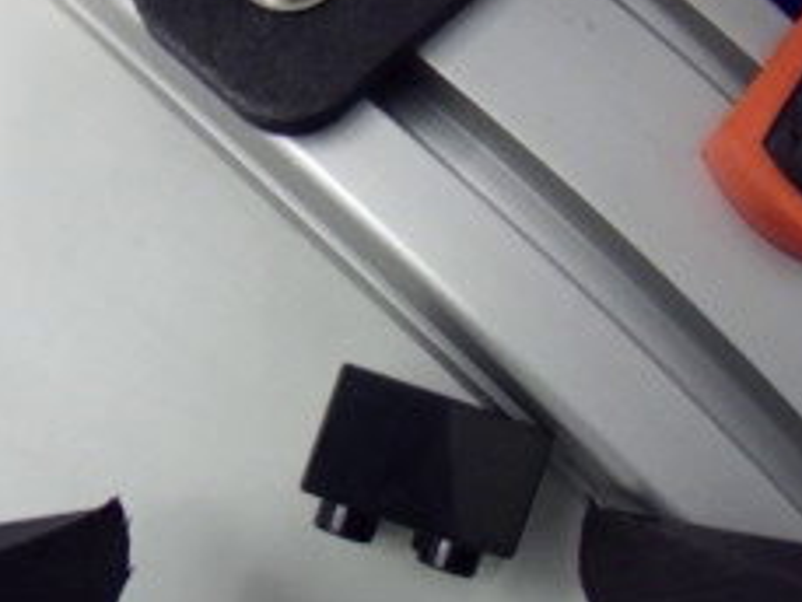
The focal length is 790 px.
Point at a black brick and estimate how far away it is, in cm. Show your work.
Location: (429, 477)
Endpoints: (315, 441), (529, 510)
Span in the image = √((529 − 315)² + (510 − 441)²) = 225 px
Real span ≈ 3.2 cm
Depth = focal length × real span ÷ span in the image = 790 × 3.2 ÷ 225 = 11.2 cm
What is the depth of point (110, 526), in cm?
10.1
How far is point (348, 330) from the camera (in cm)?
14.4
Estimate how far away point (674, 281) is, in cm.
10.4
